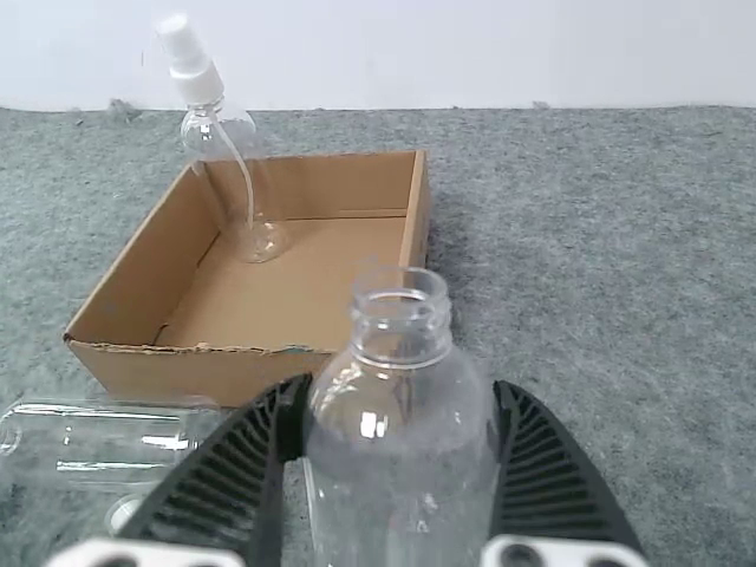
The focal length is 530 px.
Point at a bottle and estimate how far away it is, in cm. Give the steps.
Pixel: (403, 422)
Opposite edges: (305, 417), (496, 417)
Size in the image = 496 - 305 = 191 px
Actual size ≈ 4.2 cm
Distance = focal length × actual size / size in the image = 530 × 4.2 / 191 = 11.7 cm
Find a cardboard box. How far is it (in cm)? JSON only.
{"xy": [180, 319], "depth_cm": 31.4}
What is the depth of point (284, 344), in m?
0.290
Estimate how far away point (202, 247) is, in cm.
34.9
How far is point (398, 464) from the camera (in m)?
0.109
